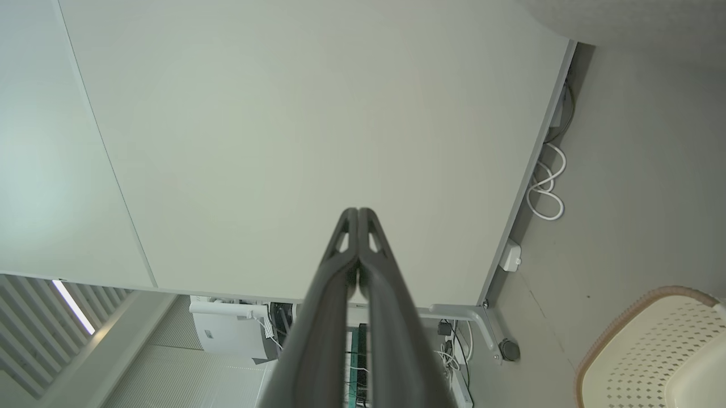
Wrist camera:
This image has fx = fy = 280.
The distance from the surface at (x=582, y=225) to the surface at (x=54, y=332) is 4.211 m.
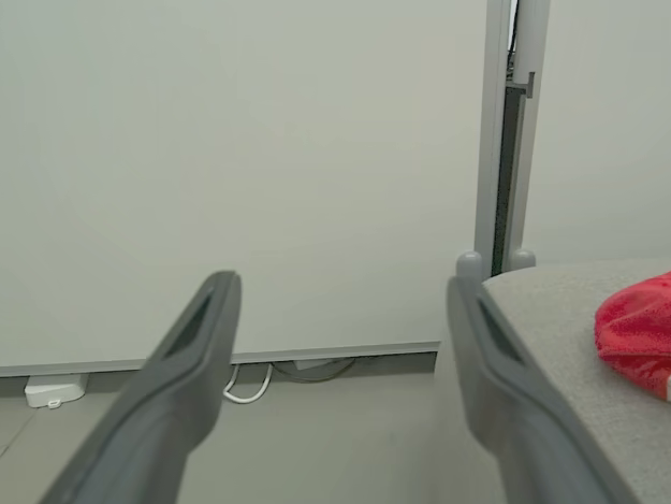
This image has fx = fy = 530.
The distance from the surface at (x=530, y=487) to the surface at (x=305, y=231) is 0.734 m.
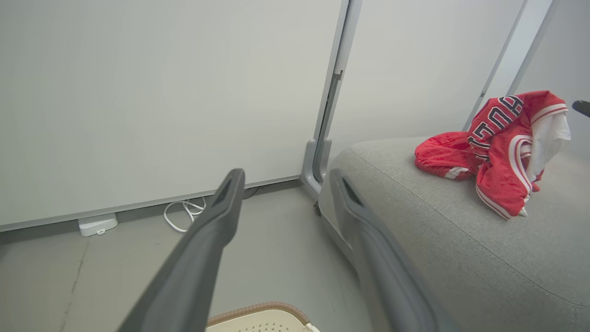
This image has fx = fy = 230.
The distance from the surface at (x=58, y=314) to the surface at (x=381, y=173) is 0.782 m.
